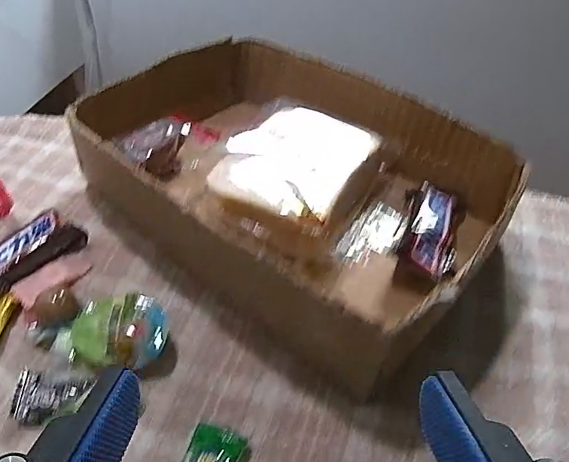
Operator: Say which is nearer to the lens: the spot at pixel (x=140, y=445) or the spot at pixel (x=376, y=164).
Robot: The spot at pixel (x=140, y=445)
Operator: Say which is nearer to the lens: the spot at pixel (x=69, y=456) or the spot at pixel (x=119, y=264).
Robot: The spot at pixel (x=69, y=456)
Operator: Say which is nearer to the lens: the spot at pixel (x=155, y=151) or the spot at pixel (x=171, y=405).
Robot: The spot at pixel (x=171, y=405)
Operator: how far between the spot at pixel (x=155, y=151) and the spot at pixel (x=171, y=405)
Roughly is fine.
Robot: 0.17 meters
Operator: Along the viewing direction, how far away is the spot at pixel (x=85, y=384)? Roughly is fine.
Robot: 0.20 meters
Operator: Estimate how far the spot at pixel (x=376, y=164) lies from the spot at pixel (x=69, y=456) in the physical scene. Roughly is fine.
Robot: 0.26 meters
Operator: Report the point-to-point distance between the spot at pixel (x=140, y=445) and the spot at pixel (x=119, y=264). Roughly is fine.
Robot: 0.12 meters
